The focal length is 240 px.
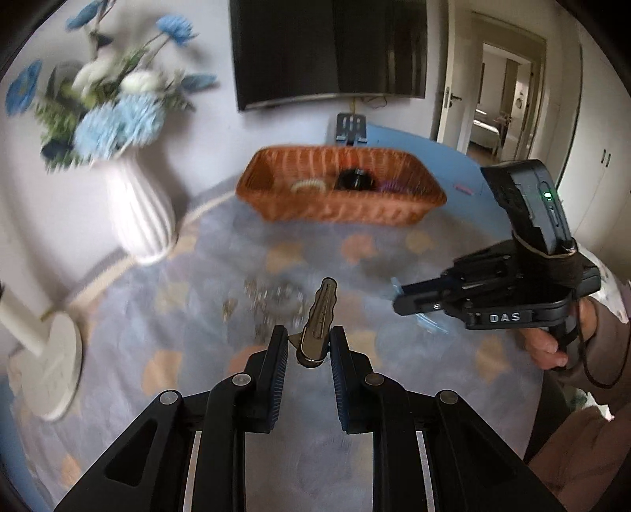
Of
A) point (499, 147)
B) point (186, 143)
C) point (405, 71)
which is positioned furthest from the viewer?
point (499, 147)

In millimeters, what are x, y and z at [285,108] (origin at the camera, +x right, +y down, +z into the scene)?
(-59, -360, 457)

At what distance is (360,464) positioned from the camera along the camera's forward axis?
0.142 meters

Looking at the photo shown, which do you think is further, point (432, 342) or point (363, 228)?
point (363, 228)

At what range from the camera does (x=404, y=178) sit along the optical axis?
15.91 inches

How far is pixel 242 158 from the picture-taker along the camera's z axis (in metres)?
0.448

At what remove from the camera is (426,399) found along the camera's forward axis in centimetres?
6.4

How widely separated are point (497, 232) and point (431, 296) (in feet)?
1.032

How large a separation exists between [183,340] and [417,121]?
60.80 inches

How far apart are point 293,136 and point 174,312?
1.569ft

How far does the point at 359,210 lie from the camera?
1.054 ft

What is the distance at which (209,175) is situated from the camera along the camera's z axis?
407mm

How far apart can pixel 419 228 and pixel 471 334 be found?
0.185 metres

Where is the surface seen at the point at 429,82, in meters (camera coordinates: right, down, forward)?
(0.739, -1.172, 1.056)

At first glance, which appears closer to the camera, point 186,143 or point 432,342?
point 432,342

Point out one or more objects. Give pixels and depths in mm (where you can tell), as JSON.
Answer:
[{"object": "bronze metal hair clip", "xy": [320, 310], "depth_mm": 135}, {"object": "cloth", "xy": [302, 253], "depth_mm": 304}, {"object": "woven orange basket", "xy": [343, 214], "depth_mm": 333}, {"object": "dark screen", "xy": [327, 51]}]

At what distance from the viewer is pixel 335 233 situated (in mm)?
332

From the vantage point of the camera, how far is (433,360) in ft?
0.663
